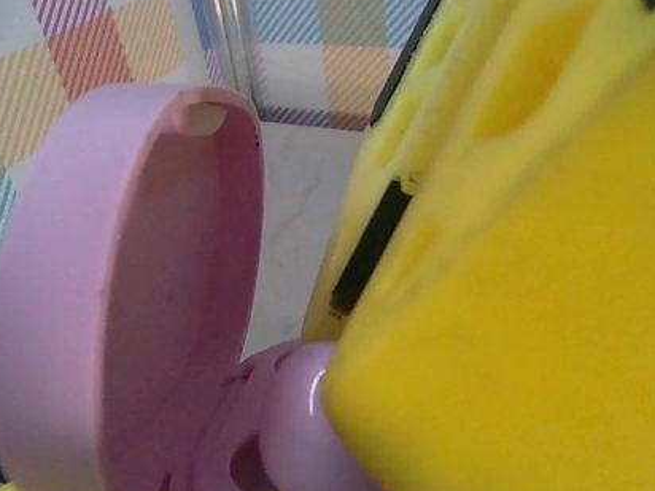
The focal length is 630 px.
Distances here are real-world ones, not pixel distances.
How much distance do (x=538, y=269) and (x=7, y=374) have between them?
0.037 m

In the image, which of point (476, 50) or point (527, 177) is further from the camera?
point (476, 50)

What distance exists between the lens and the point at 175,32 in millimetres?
727

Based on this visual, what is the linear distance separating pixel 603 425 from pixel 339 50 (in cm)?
76.5

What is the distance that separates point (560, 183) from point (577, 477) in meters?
0.019

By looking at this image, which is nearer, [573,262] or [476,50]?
[573,262]

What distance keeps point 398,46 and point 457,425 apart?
73.0 centimetres

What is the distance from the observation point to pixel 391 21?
2.322 ft

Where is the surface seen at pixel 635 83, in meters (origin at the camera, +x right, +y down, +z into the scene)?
(0.014, -0.007, 0.027)

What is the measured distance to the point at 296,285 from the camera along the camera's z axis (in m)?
0.504

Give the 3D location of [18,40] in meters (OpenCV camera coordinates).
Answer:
(-0.268, -0.179, 0.548)

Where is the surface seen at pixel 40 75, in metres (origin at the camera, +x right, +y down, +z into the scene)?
(-0.259, -0.155, 0.573)

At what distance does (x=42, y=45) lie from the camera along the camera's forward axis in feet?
1.869

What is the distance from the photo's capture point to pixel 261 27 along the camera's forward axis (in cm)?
78.6

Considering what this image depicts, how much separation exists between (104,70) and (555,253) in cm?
67.7

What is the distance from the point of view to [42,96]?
1.899 feet

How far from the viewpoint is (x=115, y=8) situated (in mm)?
639

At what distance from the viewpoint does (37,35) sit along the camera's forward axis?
56.5 centimetres

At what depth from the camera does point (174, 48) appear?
0.729m
